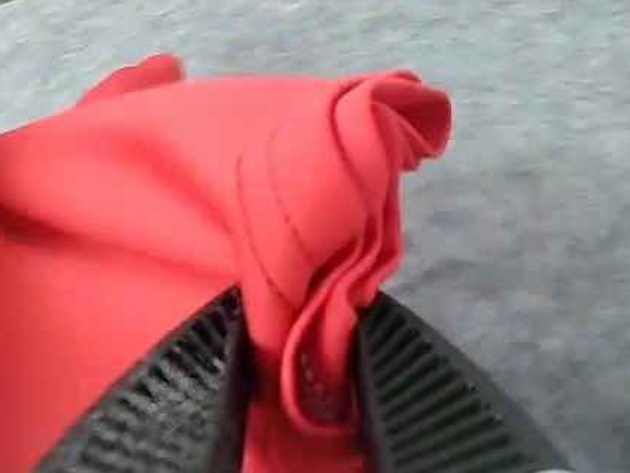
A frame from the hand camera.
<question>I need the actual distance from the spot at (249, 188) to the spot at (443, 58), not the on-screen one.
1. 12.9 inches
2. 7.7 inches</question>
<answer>2.</answer>
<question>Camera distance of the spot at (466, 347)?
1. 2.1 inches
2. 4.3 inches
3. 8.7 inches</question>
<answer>3.</answer>
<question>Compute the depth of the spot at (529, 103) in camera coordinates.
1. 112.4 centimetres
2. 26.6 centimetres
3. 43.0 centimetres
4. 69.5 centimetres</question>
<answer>2.</answer>
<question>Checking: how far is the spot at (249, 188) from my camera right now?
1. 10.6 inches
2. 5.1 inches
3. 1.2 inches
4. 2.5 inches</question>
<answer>2.</answer>
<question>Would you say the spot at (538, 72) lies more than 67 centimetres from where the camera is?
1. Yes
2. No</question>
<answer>2.</answer>
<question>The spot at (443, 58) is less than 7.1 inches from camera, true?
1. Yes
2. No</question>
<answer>2.</answer>
